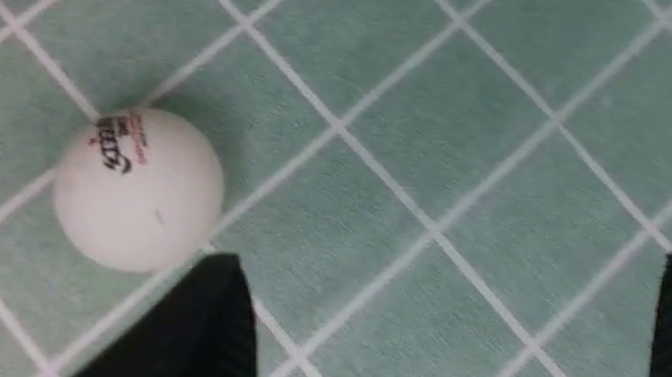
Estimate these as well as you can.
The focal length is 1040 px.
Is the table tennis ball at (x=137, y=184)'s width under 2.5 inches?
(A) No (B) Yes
B
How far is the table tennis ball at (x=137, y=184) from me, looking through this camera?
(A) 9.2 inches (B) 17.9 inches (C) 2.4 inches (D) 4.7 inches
A
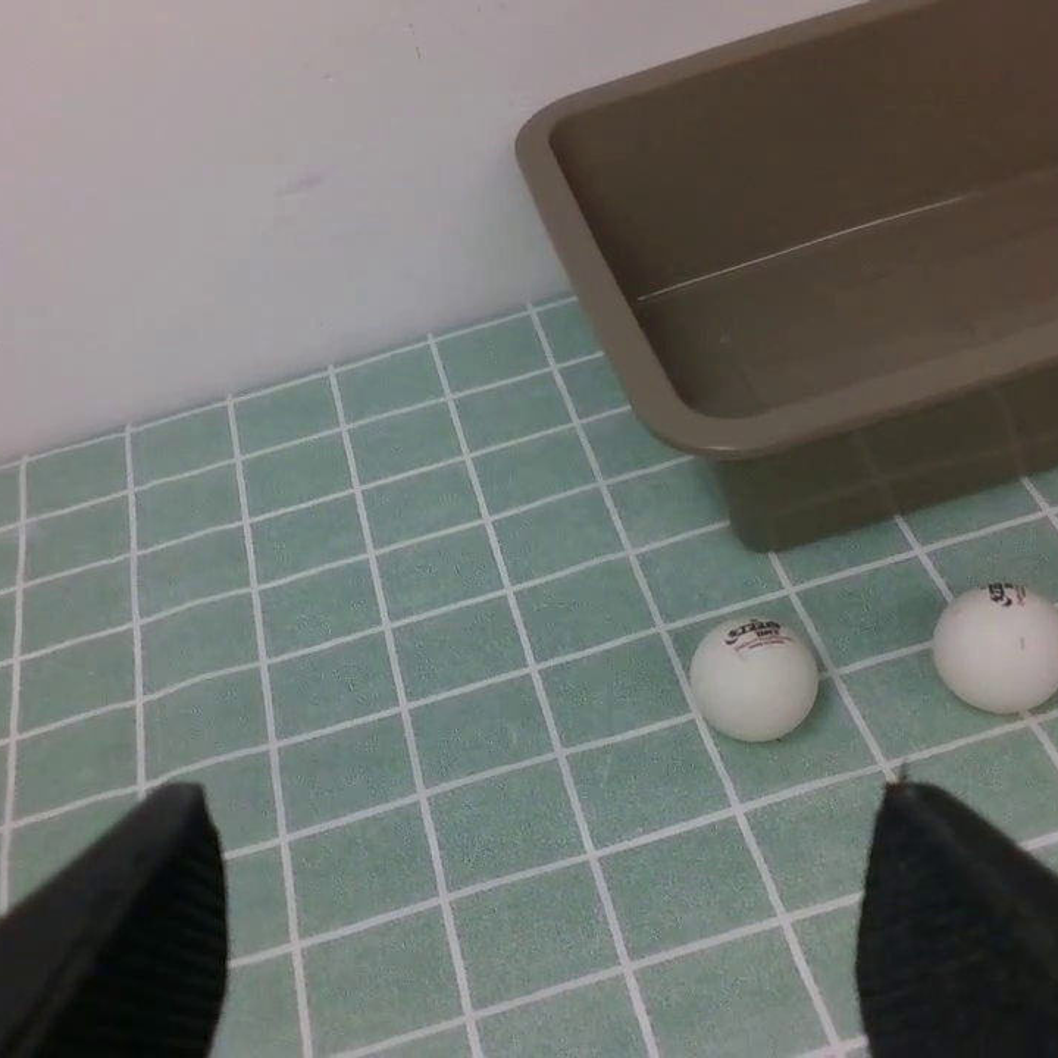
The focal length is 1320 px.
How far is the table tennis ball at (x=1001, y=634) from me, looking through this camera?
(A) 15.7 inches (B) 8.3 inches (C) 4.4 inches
A
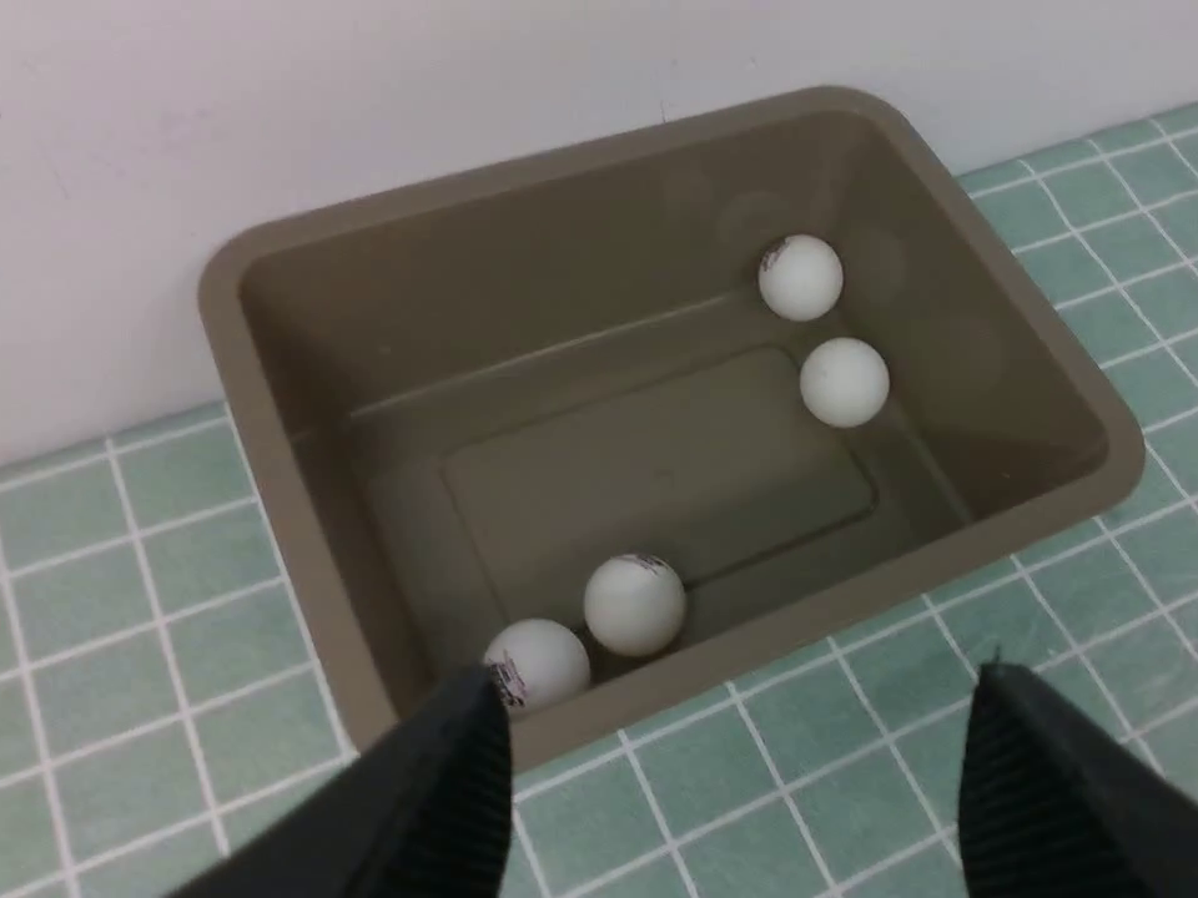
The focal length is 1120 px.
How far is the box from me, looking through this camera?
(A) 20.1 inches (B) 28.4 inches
A
